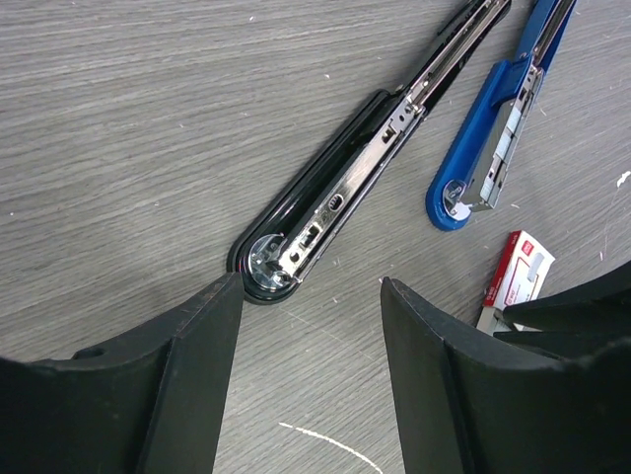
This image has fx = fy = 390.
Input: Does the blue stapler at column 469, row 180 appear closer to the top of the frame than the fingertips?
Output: Yes.
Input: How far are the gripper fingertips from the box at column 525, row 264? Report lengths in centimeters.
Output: Something like 21.3 cm.
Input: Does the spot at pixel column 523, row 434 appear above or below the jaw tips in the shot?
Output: In the shot, the spot at pixel column 523, row 434 is below the jaw tips.
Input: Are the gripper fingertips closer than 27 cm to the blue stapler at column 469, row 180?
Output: yes
